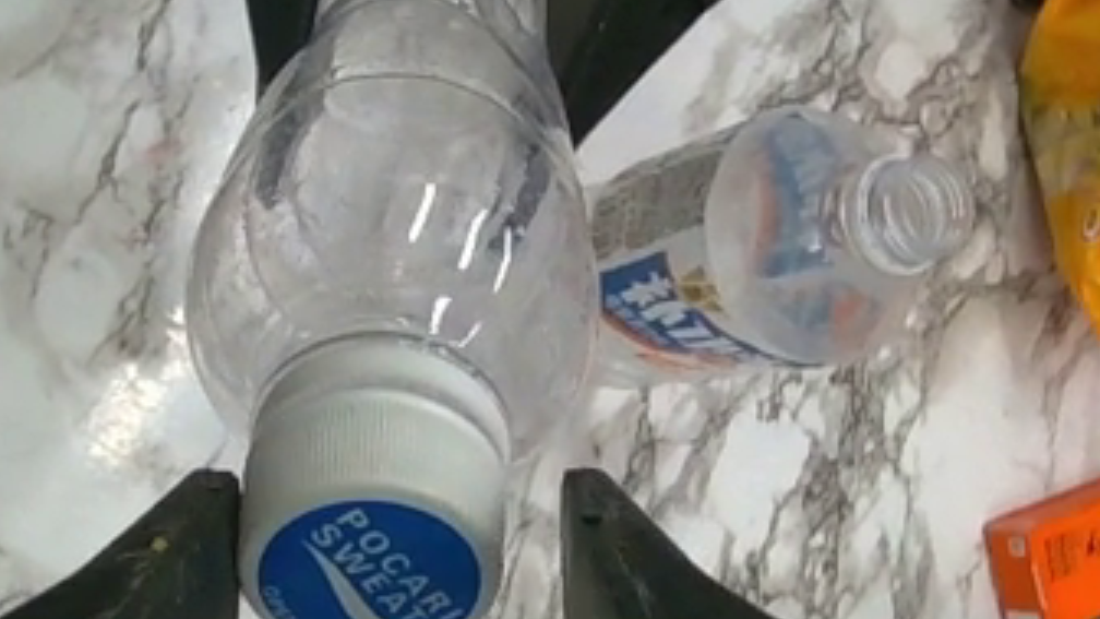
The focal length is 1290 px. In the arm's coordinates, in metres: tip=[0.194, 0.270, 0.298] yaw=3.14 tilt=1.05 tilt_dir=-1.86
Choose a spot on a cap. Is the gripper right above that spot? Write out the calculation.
Cap: at (371, 515)
Going straight down, the gripper lands at: (398, 504)
Gap right in the picture ≈ -0.007 m
Gap up in the picture ≈ -0.001 m
Picture right, in the arm's axes = (cos(yaw), sin(yaw)) = (cos(3.14), sin(3.14)) = (-1.000, 0.002)
Picture up, in the arm's axes = (-sin(yaw), cos(yaw)) = (-0.002, -1.000)
Move = gap right × picture right + gap up × picture up = -0.007 × (-1.000, 0.002) + (-0.001) × (-0.002, -1.000) = (0.007, 0.001) m
Goal = tip + move = (0.194, 0.270) + (0.007, 0.001) = (0.201, 0.271) m
Distance to move = √(0.007² + 0.001²) = 0.007 m
Lined up (within 0.02 m)? 0.007 < 0.02, so yes
